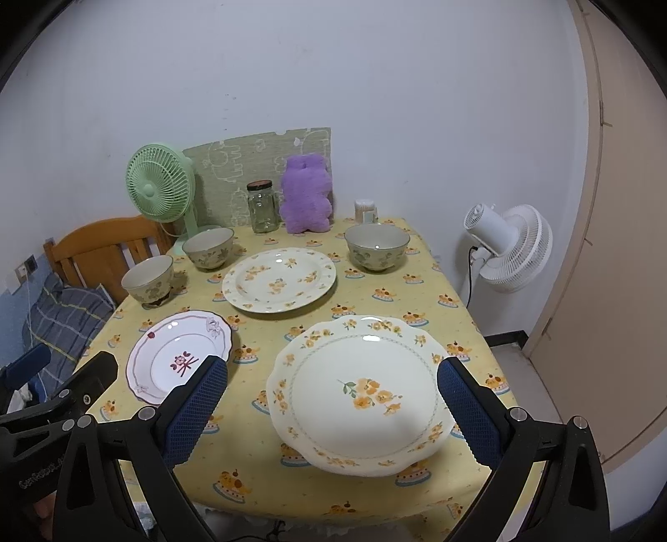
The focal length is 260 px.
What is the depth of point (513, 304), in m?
1.012
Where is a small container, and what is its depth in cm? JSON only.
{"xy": [260, 191], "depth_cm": 62.9}
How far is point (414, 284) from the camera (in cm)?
45.8
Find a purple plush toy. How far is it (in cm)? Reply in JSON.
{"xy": [307, 183], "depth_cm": 61.9}
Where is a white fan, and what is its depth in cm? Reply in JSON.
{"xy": [517, 239], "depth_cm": 57.9}
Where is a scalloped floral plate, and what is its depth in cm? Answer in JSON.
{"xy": [281, 279], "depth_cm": 48.3}
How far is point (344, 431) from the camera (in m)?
0.236
